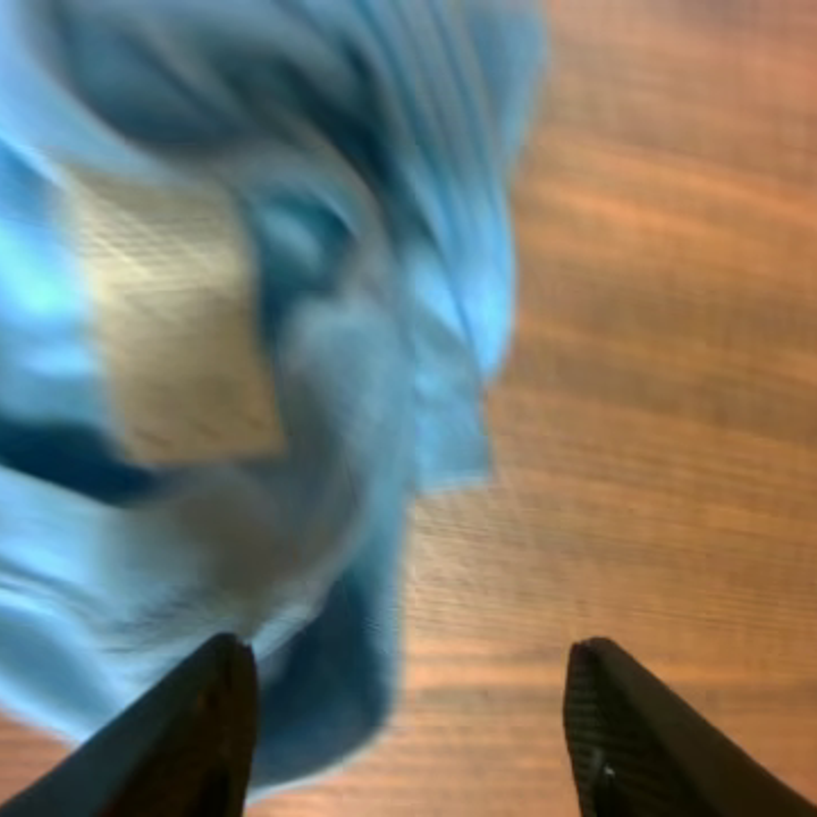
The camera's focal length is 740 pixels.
[request] To bring the small white tag located at (166, 262) within the gripper's grasp, should the gripper travel toward the camera image's left side?
[reply] yes
[request] Would nudging the camera rightward bring the small white tag located at (166, 262) closer to the middle of the view?
[reply] no
